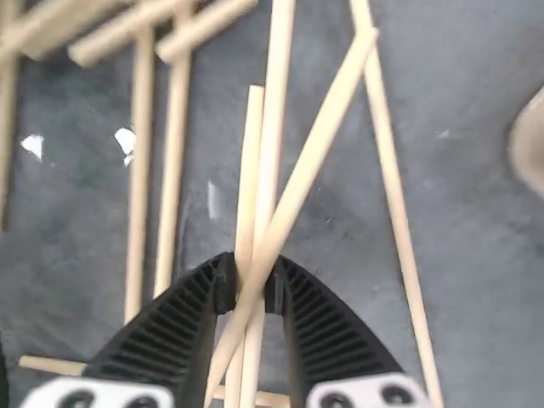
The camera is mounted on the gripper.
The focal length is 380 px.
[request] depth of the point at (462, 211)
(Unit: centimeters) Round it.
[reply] ~15 cm.
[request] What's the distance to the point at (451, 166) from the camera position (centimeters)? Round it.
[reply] ~14 cm.
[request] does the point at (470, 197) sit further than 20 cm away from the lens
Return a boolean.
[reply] False
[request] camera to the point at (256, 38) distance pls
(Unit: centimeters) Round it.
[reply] ~13 cm.
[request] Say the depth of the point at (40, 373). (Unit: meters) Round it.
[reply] ~0.17 m.
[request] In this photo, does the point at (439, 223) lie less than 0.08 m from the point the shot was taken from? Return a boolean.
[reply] False
